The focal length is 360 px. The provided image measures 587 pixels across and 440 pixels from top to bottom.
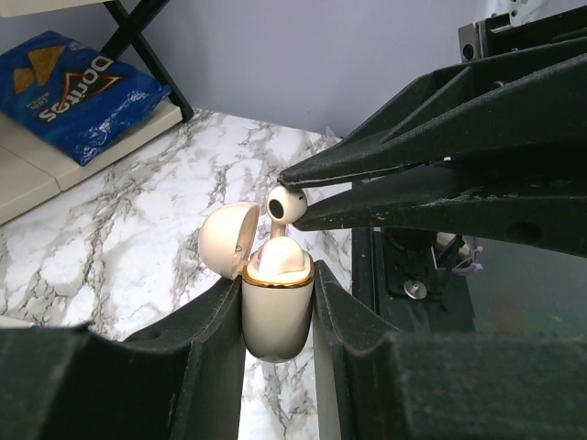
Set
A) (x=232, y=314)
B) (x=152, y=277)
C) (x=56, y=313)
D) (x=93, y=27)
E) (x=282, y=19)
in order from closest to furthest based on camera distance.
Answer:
1. (x=232, y=314)
2. (x=56, y=313)
3. (x=152, y=277)
4. (x=282, y=19)
5. (x=93, y=27)

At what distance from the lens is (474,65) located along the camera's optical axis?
0.127m

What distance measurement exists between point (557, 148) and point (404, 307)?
360 mm

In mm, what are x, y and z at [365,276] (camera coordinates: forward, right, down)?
(469, 91, 68)

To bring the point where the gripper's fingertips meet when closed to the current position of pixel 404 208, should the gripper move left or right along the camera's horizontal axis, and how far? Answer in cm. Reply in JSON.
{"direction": "right", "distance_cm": 4.3}

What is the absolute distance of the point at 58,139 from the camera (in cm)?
48.8

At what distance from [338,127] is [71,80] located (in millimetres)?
470

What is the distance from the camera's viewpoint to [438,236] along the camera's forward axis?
21.19 inches

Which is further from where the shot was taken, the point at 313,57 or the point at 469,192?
the point at 313,57

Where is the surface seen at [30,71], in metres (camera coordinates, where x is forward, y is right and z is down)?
(0.552, -0.412, -0.239)

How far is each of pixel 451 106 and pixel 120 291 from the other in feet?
1.247

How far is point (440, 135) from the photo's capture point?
0.347ft

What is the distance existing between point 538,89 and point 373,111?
2.128 feet

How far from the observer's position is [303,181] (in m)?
0.131

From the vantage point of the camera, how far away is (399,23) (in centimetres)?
58.7

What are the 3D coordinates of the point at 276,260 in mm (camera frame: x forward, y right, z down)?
(109, -6, 11)

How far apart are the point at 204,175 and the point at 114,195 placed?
0.423 feet

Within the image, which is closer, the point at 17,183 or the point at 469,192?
the point at 469,192

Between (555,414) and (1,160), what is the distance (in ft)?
1.965

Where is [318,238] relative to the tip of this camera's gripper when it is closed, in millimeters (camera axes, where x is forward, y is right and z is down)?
(350, 38, 1)

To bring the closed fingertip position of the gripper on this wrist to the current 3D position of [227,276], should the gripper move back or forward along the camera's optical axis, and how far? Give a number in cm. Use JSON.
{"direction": "back", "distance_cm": 4.1}

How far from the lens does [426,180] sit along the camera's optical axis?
0.134m

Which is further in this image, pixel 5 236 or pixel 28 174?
pixel 28 174

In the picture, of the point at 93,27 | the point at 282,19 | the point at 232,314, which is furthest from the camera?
the point at 93,27

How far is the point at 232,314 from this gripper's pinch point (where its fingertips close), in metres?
0.048

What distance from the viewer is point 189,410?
6.4cm

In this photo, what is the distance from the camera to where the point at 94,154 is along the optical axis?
1.589 ft
